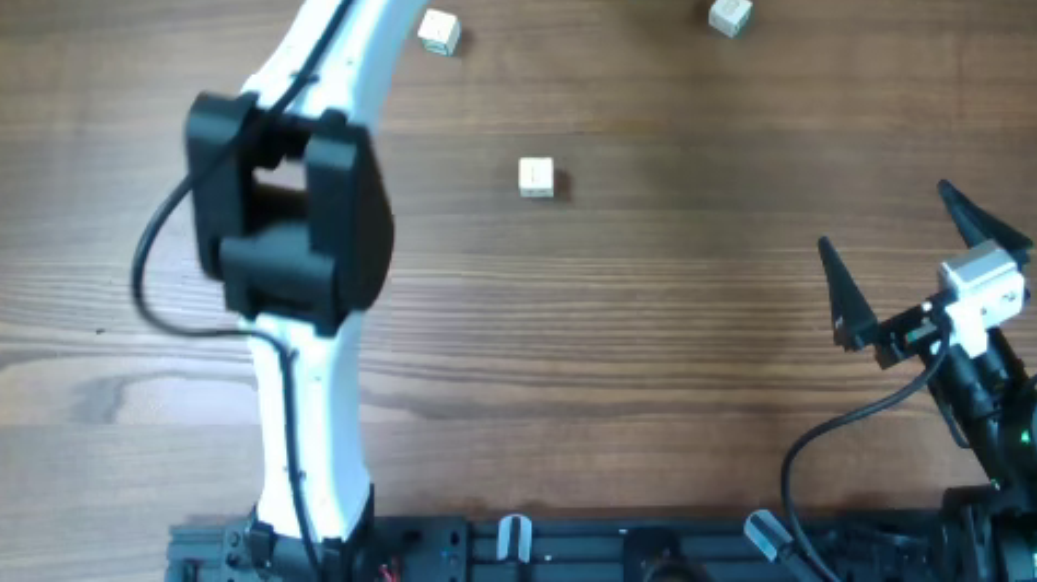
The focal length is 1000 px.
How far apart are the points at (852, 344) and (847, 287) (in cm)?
3.9
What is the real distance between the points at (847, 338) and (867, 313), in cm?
2.2
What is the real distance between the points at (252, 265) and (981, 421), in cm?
47.1
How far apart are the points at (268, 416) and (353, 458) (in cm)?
8.4
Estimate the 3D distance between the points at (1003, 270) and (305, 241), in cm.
47.2
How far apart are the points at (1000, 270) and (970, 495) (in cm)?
16.0
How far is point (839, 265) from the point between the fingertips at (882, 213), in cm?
5.8
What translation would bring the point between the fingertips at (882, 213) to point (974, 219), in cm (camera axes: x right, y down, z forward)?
5.7, 0.4, -2.6
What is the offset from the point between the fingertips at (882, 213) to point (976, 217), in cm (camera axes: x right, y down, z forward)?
5.8, 0.2, -2.9
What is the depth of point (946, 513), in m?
0.708
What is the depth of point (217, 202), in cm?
52.9
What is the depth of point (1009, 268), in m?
0.697
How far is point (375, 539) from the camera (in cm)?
71.6
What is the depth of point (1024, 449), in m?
0.601
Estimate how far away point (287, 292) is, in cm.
55.5
